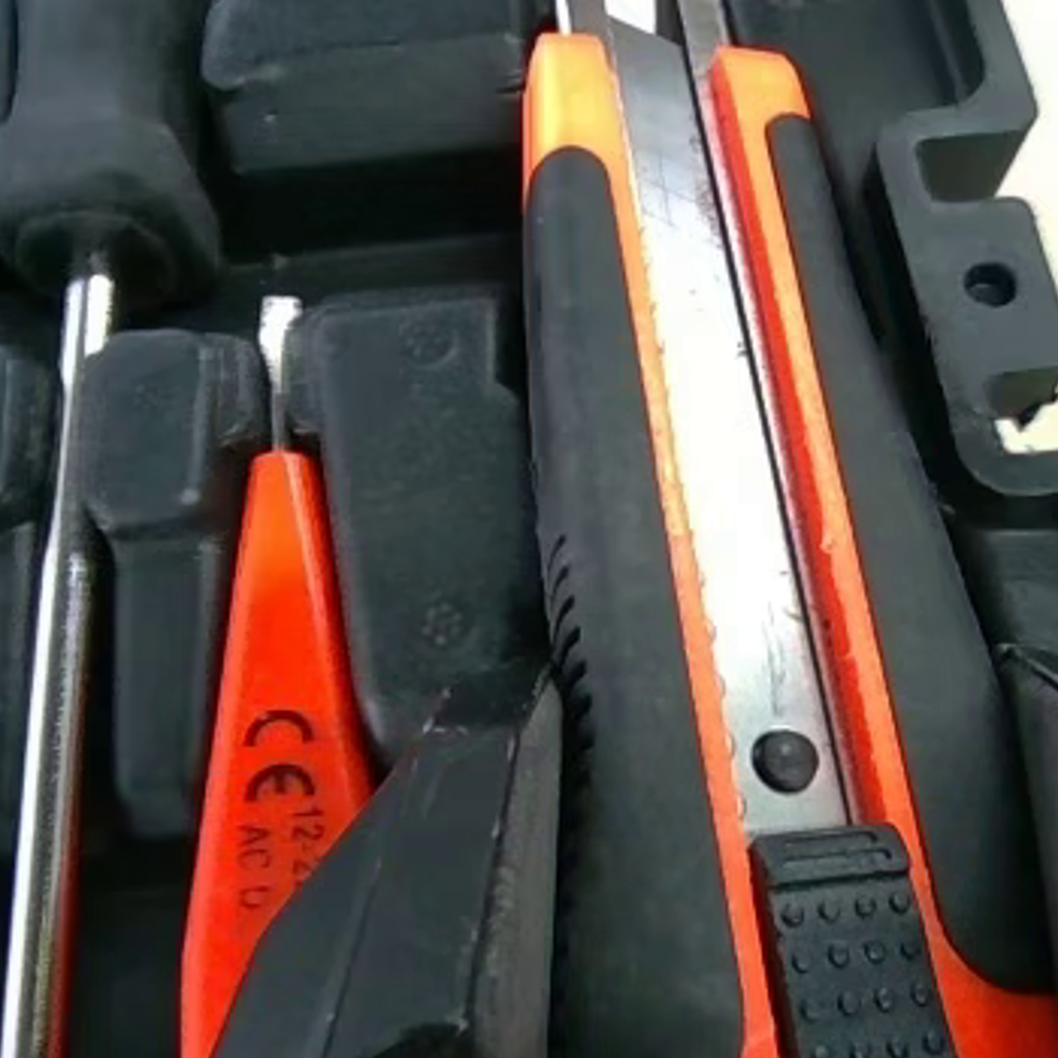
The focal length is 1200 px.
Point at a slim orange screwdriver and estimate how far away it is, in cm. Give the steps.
Location: (288, 763)
Edge pixels: (220, 702), (355, 719)
Size in pixels = sqrt((355 - 220)**2 + (719 - 702)**2) = 136 px
Physical size ~ 1.2 cm
Distance from the camera = focal length * physical size / size in pixels = 1200 * 1.2 / 136 = 10.6 cm
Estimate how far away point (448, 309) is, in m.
0.11
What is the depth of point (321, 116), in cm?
12.5
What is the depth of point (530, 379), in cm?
11.1
